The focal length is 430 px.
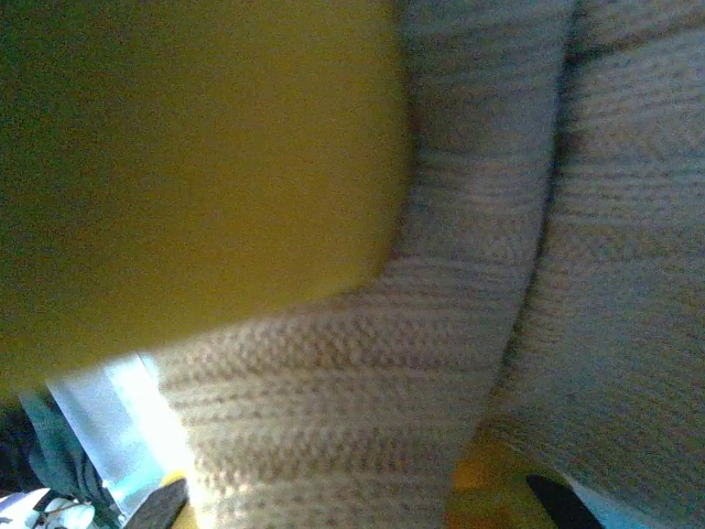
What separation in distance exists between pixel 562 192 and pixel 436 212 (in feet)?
0.065

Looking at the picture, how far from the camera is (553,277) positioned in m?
0.065

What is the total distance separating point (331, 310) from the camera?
53 millimetres

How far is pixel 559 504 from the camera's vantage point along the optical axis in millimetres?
56

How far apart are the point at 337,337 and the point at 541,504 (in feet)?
0.114

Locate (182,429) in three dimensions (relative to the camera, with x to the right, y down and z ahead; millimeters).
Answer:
(-22, 20, 55)

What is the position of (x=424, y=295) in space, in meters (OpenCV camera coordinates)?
(0.009, 0.003, 0.055)

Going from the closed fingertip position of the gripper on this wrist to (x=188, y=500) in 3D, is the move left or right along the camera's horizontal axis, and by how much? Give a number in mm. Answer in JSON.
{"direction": "left", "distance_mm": 23}

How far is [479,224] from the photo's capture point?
0.056 meters

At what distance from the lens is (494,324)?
60mm

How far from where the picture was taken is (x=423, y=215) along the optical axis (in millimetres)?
57

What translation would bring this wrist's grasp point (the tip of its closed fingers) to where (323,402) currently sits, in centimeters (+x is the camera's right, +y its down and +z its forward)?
(-0.5, -1.9, -4.1)

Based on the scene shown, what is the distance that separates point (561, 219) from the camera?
0.062 m

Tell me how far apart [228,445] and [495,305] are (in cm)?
3.9

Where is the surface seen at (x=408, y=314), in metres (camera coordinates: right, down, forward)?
(0.007, 0.006, 0.054)

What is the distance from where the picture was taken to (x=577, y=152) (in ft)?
0.196

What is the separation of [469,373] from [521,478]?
0.059 ft

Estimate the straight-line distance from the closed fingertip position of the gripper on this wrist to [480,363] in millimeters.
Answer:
43

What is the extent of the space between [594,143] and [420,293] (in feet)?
0.105

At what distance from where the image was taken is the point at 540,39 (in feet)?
0.171
